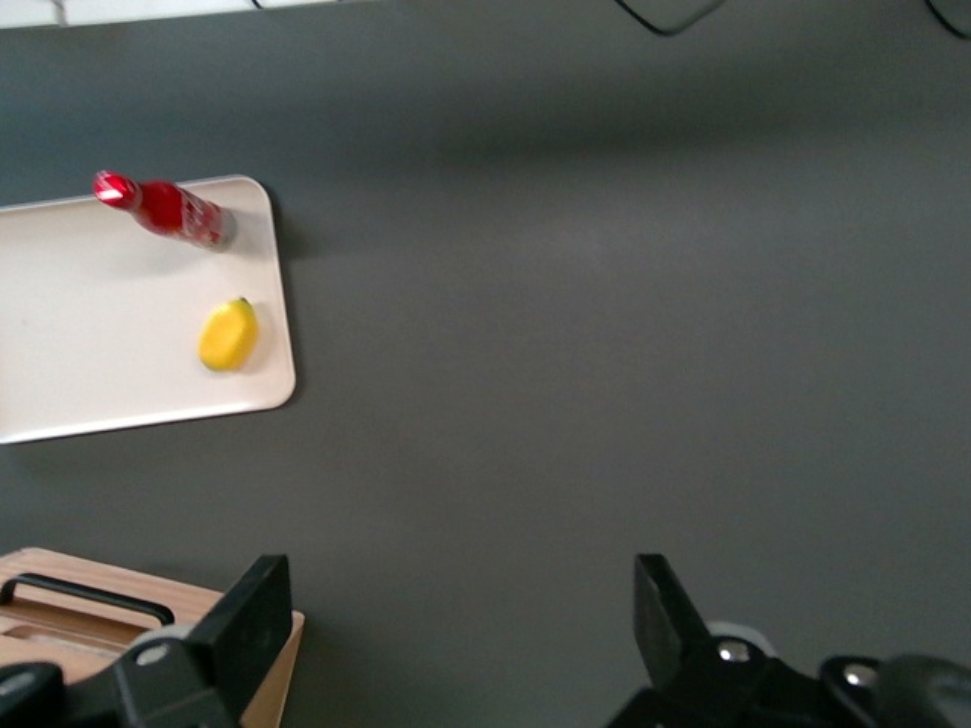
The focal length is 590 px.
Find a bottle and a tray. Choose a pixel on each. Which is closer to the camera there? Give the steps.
Bottle: pixel (163, 208), depth ≈ 51.0 cm
Tray: pixel (106, 302), depth ≈ 66.8 cm
Compare the depths: 51.0 < 66.8
Closer: bottle
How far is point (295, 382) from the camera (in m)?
0.677
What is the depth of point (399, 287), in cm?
67.8
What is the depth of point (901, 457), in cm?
69.8
